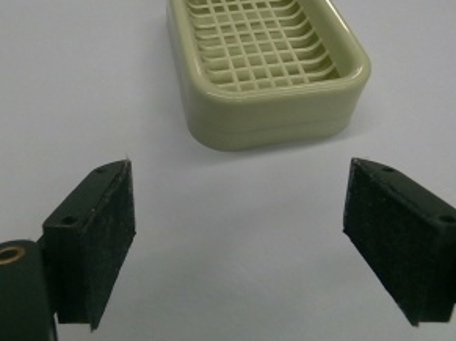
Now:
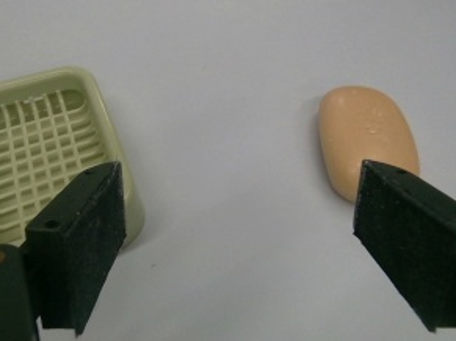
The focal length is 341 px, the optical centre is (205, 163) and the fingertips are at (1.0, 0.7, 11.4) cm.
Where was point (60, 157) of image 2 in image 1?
[273, 47]
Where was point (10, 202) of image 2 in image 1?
[226, 77]
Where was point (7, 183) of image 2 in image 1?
[221, 61]
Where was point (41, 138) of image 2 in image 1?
[248, 24]
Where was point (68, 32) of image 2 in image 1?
out of view
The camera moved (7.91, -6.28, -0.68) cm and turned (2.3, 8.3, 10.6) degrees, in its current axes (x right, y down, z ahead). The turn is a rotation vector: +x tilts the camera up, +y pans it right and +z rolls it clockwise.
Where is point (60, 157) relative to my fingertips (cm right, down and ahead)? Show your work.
Same point in image 1: (273, 47)
Lens distortion: small
With the camera's turn undone = (273, 47) rotated by (-2.3, -8.3, -10.6) degrees = (202, 58)
Disparity in x = 202 - 60 = 142 px
Pixels from centre = 202 - 205 = -3 px
Depth = (focal length * move right - pixels from centre * move ahead) / disparity = (341 * 7.91 - (-3) * (-0.68)) / 142 = (2697.31 - 2.04) / 142 = 2695.27 / 142 = 19.0 cm
Right of the camera = (x - centre x) * depth / focal length = (60 - 205) * 19.0 / 341 = -8.1 cm
Down from the camera = (y - centre y) * depth / focal length = (157 - 163) * 19.0 / 341 = -0.3 cm
Offset = (right, down, depth) - fingertips = (-8.1, -0.3, 19.0) - (1.0, 0.7, 11.4) = (-9.1, -1.0, 7.6) cm
Between the fingers? no
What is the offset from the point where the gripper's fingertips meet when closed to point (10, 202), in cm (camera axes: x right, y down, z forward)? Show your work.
Same point in image 1: (226, 77)
Lens distortion: small
With the camera's turn undone = (226, 77) rotated by (-2.3, -8.3, -10.6) degrees = (162, 93)
Disparity in x = 162 - 10 = 152 px
Pixels from centre = 162 - 205 = -43 px
Depth = (focal length * move right - pixels from centre * move ahead) / disparity = (341 * 7.91 - (-43) * (-0.68)) / 152 = (2697.31 - 29.24) / 152 = 2668.07 / 152 = 17.6 cm
Right of the camera ≈ -10.2 cm
Down from the camera ≈ 2.1 cm
Offset = (right, down, depth) - fingertips = (-10.2, 2.1, 17.6) - (1.0, 0.7, 11.4) = (-11.2, 1.4, 6.2) cm
Between the fingers? no
